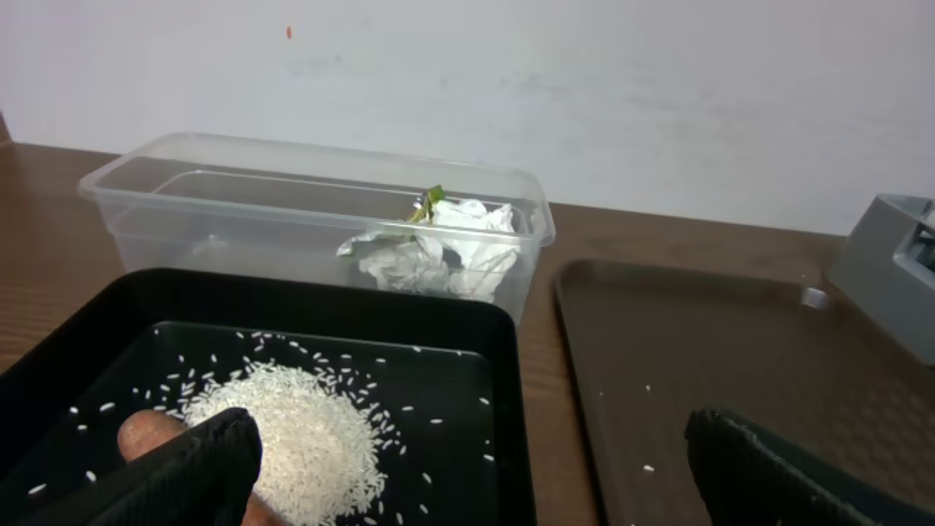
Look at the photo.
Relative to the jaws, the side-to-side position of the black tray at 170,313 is 217 millimetres to the left.
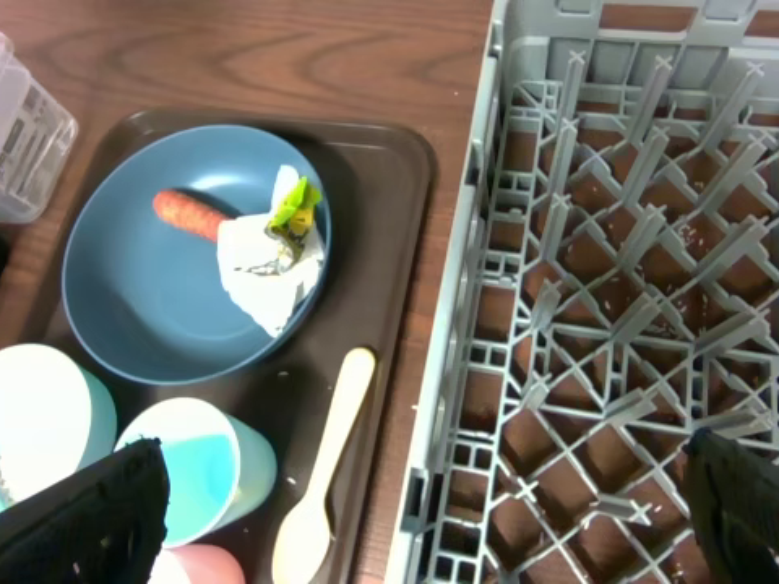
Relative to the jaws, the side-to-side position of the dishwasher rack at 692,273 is 190 millimetres to the right.
